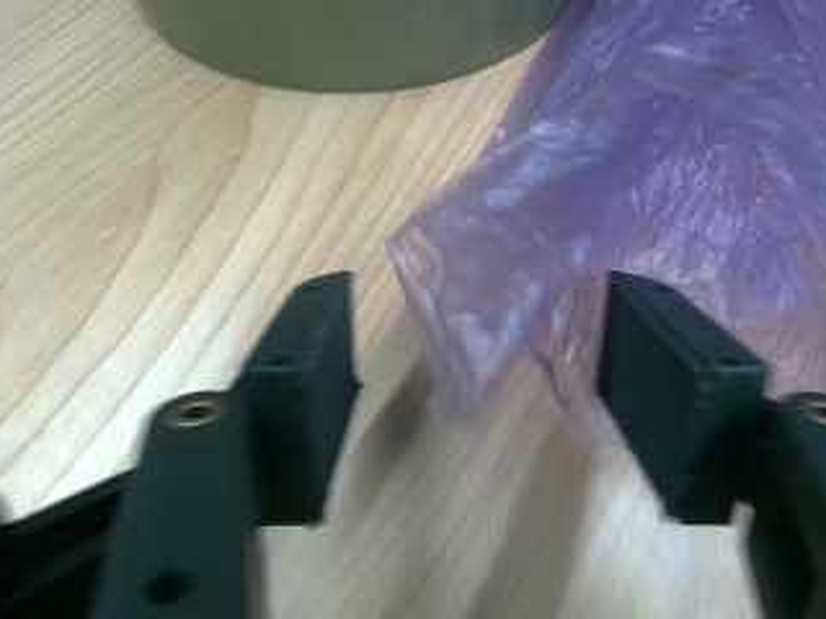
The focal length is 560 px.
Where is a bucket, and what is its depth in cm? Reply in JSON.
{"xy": [342, 39], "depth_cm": 15.6}
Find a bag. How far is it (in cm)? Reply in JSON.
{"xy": [729, 166], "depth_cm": 14.2}
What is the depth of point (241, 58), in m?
0.16
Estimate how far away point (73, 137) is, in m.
0.16
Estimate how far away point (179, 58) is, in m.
0.17
